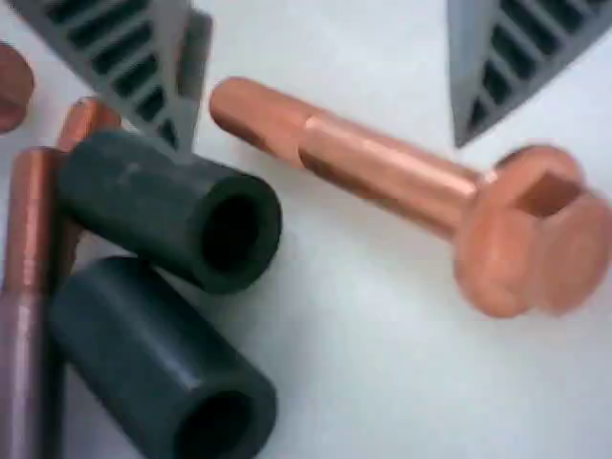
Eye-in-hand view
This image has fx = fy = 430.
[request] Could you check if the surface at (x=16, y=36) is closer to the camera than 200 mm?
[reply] yes
